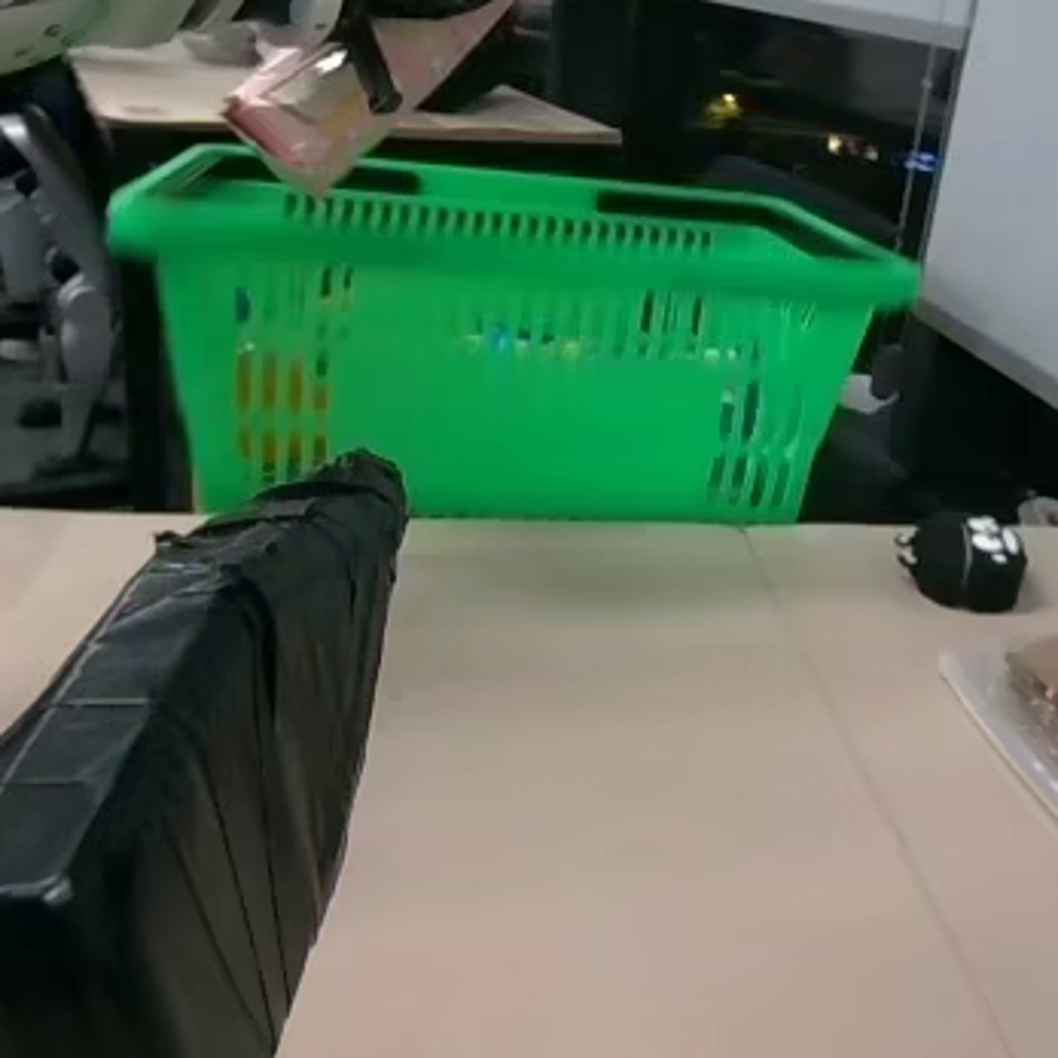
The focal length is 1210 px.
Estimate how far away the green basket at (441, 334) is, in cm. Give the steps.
Real size ≈ 33.7 cm
Edges: (165, 326), (857, 347)
Apparent size = √((857 − 165)² + (347 − 326)²) = 692 px
Distance = focal length × real size / apparent size = 1210 × 33.7 / 692 = 58.9 cm
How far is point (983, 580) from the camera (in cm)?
59.0
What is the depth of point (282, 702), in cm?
7.3
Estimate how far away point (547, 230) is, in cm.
56.6
